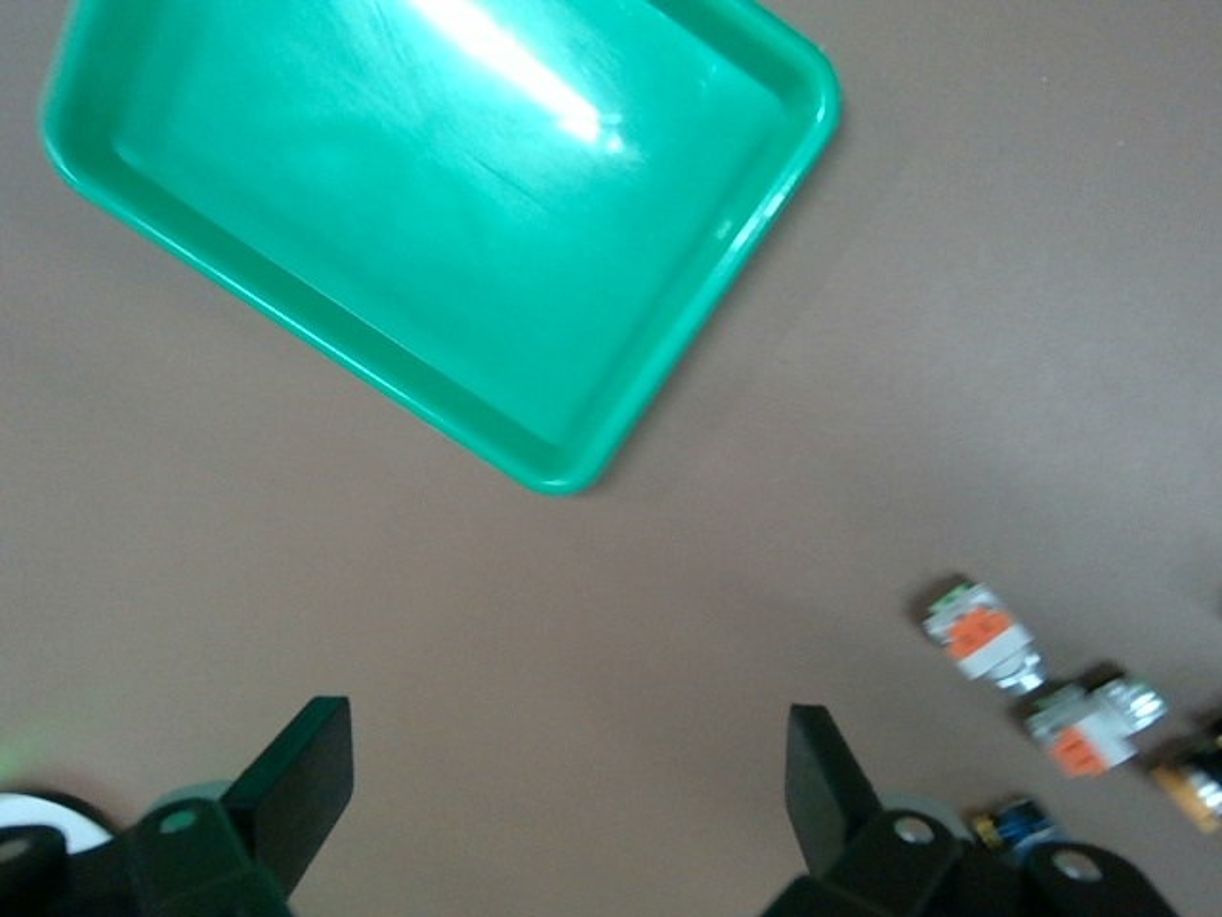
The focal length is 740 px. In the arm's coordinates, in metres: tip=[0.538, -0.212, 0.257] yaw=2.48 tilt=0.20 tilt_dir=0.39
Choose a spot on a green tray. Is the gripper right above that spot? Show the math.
Green tray: at (499, 201)
Going straight down, the gripper lands at: (643, 457)
Offset right in the picture ≈ -0.073 m
Offset up in the picture ≈ 0.139 m
Picture right, in the arm's axes = (cos(yaw), sin(yaw)) = (cos(2.48), sin(2.48)) = (-0.789, 0.614)
Picture up, in the arm's axes = (-sin(yaw), cos(yaw)) = (-0.614, -0.789)
Move = offset right × picture right + offset up × picture up = -0.073 × (-0.789, 0.614) + 0.139 × (-0.614, -0.789) = (-0.028, -0.154) m
Goal = tip + move = (0.538, -0.212) + (-0.028, -0.154) = (0.510, -0.366) m
Distance to move = √((-0.028)² + (-0.154)²) = 0.157 m
Lined up (within 0.02 m)? 0.157 ≥ 0.02, so no
